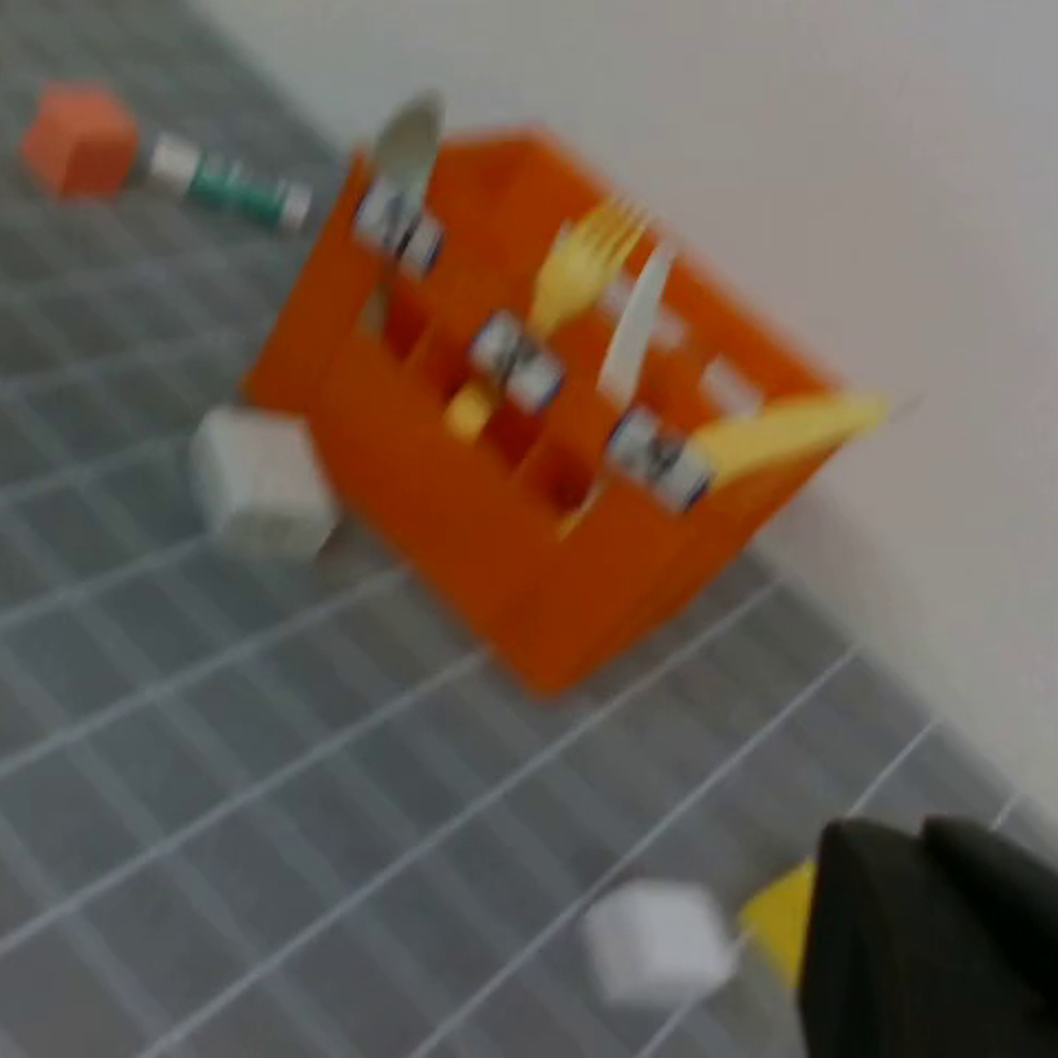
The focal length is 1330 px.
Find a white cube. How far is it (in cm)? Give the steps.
Position in the image: (258, 479)
Edges: (234, 409), (286, 556)
Apparent size = sqrt((286 - 234)^2 + (556 - 409)^2) = 156 px
Physical size ≈ 6.4 cm
Distance = focal length * physical size / apparent size = 1330 * 6.4 / 156 = 54.6 cm
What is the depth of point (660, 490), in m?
0.48
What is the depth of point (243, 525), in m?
0.51
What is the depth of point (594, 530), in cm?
50.6
